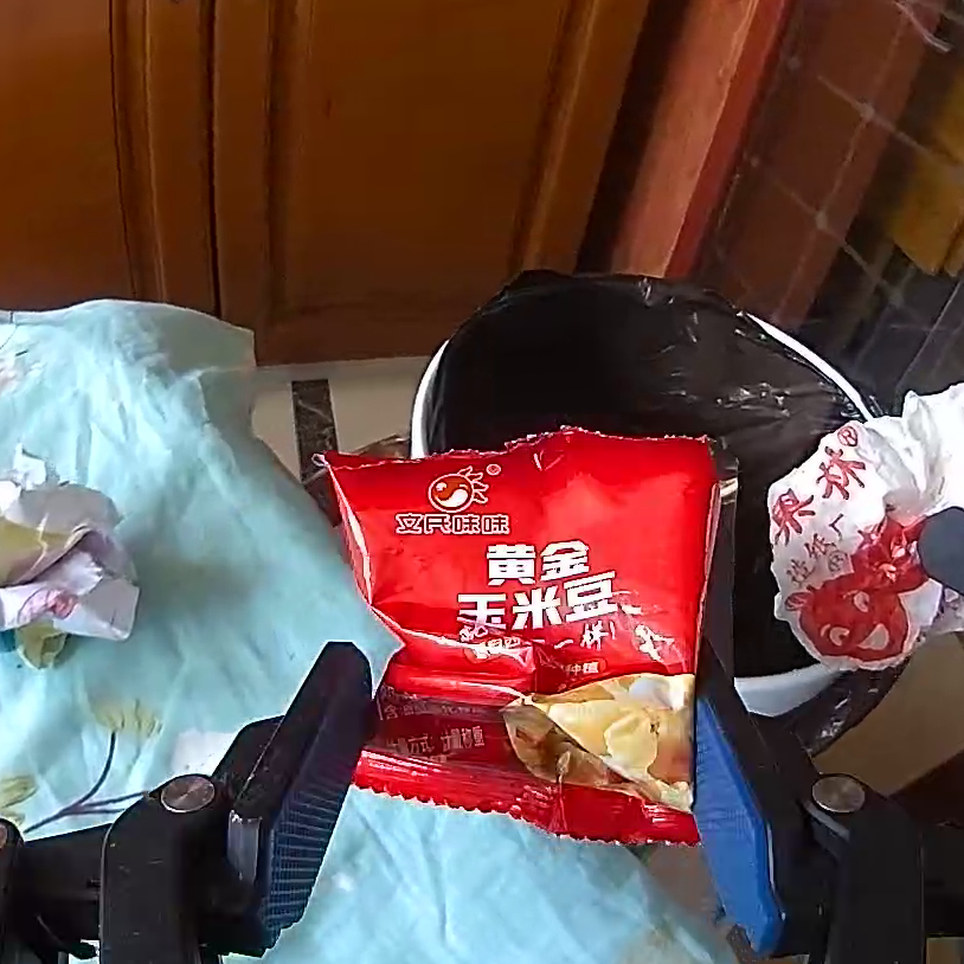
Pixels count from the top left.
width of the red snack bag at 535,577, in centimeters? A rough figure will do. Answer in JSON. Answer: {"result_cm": 5}
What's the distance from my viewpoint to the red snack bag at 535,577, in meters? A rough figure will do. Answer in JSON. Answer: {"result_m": 0.12}
